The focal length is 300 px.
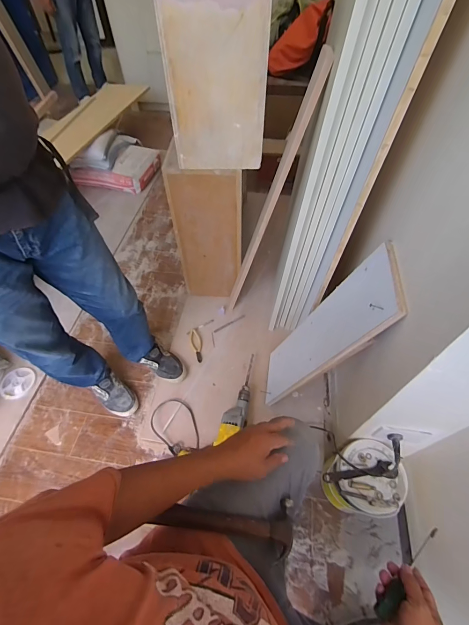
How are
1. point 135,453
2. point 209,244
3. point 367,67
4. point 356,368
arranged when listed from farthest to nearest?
1. point 209,244
2. point 135,453
3. point 356,368
4. point 367,67

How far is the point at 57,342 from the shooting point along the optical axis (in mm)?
780

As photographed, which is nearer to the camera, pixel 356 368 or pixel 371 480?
pixel 371 480

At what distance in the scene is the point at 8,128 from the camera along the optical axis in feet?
1.433

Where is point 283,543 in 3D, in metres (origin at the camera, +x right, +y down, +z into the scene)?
(0.078, 0.367, 0.482)

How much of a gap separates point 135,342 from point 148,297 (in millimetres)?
396

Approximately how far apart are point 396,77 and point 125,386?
46.15 inches

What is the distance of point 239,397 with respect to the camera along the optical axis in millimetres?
1085

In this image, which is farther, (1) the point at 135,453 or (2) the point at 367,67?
(1) the point at 135,453

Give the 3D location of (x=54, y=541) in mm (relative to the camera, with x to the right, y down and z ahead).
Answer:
(-127, 162, 214)

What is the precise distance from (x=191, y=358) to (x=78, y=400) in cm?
45.2

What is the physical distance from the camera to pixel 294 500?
21.33 inches

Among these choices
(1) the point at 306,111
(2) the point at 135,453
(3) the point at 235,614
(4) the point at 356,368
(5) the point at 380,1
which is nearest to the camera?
(3) the point at 235,614

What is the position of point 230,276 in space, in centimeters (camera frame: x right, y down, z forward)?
(-1.7, -15.2, 127.1)

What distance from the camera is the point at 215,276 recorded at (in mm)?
1275

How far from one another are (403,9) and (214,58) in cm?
38.9

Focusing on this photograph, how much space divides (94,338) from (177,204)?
0.682m

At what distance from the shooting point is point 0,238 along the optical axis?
0.530 metres

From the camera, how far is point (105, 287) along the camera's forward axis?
0.774 metres

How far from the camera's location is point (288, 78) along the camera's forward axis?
6.199 feet

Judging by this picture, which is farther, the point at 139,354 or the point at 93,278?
the point at 139,354

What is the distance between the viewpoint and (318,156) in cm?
70.8

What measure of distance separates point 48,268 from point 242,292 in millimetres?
866
